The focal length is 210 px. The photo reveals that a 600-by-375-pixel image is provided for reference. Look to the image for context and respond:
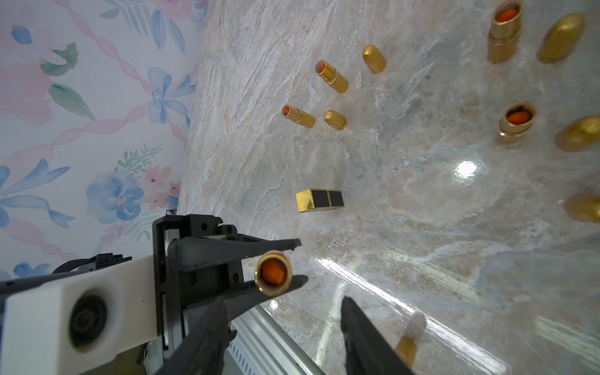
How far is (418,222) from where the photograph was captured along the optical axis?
0.762 feet

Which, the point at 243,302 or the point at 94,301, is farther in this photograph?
the point at 243,302

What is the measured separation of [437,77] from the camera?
22.7 cm

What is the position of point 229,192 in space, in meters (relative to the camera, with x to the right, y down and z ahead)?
(-0.129, 0.009, 0.475)

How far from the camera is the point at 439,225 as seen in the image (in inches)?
8.67

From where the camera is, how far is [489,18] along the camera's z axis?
20.2 centimetres

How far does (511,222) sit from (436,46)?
182mm

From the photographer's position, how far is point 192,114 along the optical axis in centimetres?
68.3

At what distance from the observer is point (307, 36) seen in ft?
1.14

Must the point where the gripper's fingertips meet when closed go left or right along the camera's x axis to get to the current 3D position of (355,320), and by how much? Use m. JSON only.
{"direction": "right", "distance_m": 0.025}

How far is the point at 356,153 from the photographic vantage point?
0.930 ft

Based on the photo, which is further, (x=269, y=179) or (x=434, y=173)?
(x=269, y=179)

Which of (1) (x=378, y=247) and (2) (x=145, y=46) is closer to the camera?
(1) (x=378, y=247)

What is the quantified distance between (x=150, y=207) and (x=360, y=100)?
0.69 meters

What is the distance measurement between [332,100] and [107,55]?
572 millimetres

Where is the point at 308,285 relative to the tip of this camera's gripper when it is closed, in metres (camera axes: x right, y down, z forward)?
(0.033, 0.090, 0.229)

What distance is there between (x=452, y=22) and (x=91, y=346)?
370mm

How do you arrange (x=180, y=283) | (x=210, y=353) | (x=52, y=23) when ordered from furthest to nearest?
(x=52, y=23), (x=180, y=283), (x=210, y=353)

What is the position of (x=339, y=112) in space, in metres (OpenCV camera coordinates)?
(0.076, -0.102, 0.304)

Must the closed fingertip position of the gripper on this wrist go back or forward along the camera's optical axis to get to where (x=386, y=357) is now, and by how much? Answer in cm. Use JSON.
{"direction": "back", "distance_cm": 3.3}

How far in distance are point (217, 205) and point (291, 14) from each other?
396mm

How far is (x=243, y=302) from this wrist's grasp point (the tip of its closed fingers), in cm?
5.1

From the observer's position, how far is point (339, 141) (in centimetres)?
30.2

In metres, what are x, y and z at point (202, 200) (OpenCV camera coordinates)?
(-0.225, 0.030, 0.558)

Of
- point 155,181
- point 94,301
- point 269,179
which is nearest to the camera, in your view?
point 94,301

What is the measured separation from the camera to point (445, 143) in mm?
220

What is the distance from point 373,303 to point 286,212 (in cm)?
17.6
